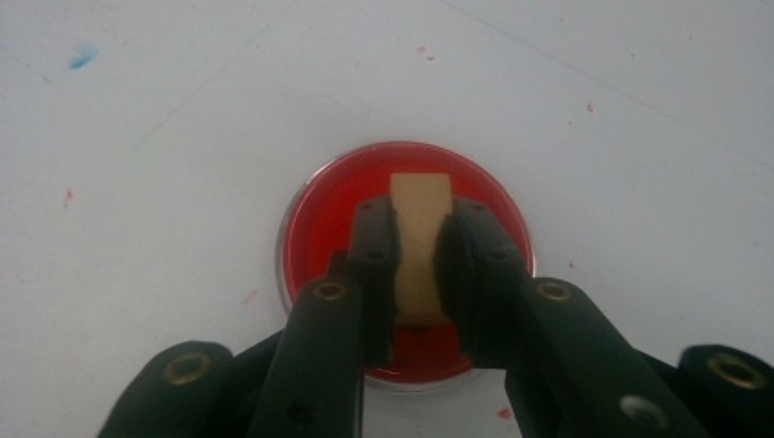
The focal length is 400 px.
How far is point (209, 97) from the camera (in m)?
0.15
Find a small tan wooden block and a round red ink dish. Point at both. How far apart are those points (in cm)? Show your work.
Small tan wooden block: at (420, 190), depth ≈ 9.7 cm
Round red ink dish: at (428, 364), depth ≈ 10.7 cm
Gap across the image ≈ 4.6 cm
Depth gap = 10.7 − 9.7 = 1.0 cm
Straight-line distance = √(gap across the image² + depth gap²) = √(4.6² + 1.0²) = 4.7 cm
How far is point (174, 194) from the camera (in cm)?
13.7
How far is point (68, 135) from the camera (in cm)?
14.2
